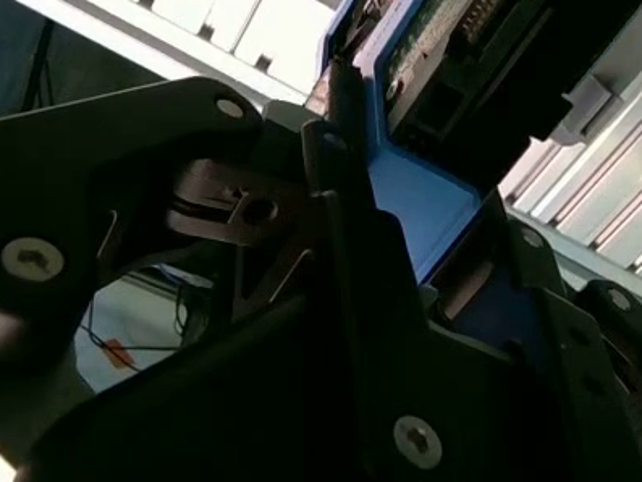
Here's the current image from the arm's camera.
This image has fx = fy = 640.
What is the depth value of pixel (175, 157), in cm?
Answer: 9.8 centimeters
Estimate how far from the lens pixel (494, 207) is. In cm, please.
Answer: 13.1 centimeters
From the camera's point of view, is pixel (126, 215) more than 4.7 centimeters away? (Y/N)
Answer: Y
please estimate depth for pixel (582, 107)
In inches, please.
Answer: 14.9 inches
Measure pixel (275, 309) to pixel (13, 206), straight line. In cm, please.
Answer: 3.3 centimeters
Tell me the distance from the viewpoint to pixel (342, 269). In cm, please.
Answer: 8.4 centimeters
